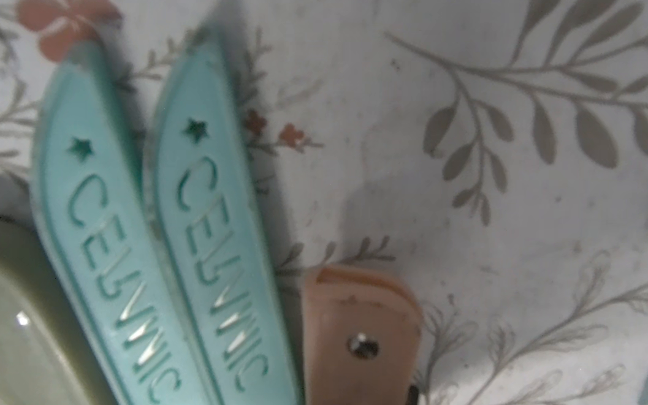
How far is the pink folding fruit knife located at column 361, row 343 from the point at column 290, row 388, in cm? 2.4 centimetres
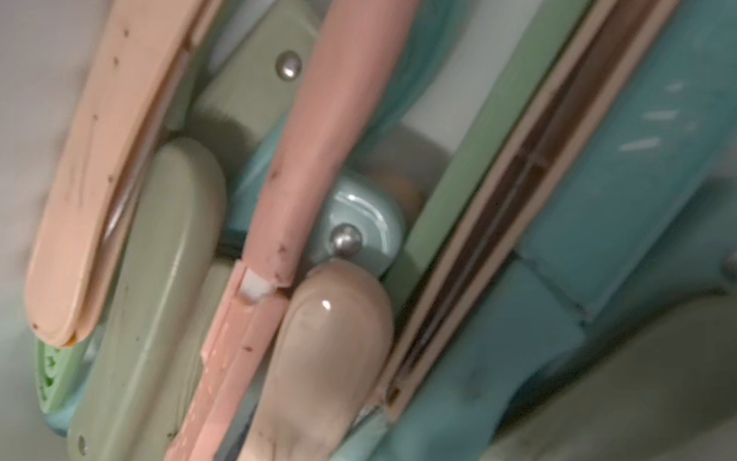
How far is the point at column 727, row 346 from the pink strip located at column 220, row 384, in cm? 10.1 centimetres
